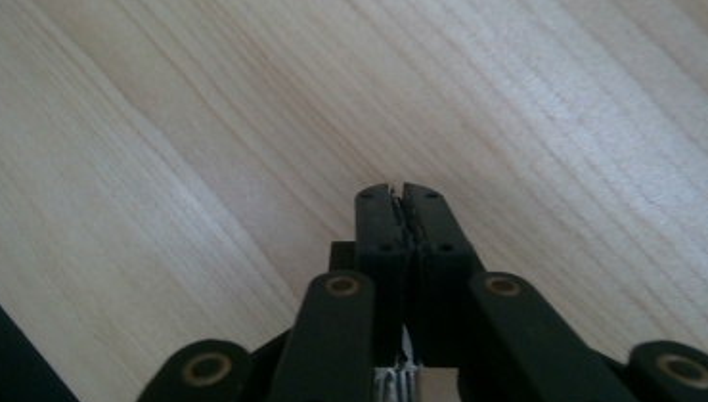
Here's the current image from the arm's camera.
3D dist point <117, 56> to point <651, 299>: 16.7 cm
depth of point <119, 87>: 12.9 cm
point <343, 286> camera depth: 7.4 cm
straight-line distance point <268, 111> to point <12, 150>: 9.3 cm
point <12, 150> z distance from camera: 14.0 cm
